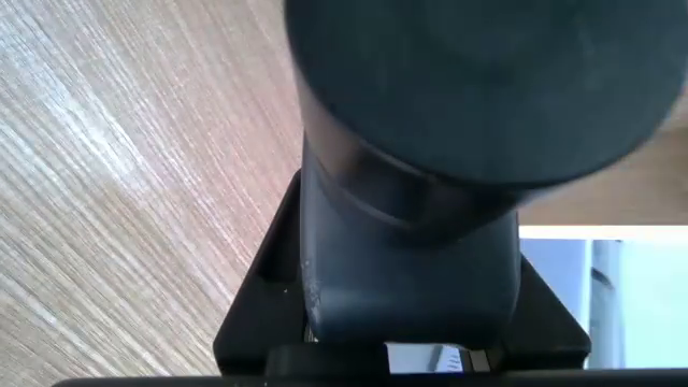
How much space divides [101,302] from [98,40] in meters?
0.126

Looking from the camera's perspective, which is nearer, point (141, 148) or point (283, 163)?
point (141, 148)

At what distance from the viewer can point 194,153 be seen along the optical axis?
0.658 ft

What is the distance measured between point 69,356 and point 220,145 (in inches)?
5.02

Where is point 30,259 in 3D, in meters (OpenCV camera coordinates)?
(-0.133, 0.030, 0.146)

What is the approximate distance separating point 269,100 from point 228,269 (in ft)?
0.380

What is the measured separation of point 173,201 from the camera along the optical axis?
0.627 feet

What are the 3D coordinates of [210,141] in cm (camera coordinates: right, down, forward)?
(-8.0, -2.9, 20.9)

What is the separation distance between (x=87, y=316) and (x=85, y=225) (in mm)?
43

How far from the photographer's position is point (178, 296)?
7.55 inches

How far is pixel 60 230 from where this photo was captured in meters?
0.154

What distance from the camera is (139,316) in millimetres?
176

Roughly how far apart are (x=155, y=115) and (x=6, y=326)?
11.2 cm

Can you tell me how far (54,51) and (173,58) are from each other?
0.053 metres

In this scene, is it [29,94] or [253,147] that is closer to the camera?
[29,94]

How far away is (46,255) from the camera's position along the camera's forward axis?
150 mm

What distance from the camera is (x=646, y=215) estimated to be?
0.864 feet

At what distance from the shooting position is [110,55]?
0.170 metres

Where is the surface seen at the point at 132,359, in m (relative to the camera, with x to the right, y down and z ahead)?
(-0.107, 0.086, 0.173)

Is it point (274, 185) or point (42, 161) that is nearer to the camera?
point (42, 161)

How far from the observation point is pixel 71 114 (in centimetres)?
15.8
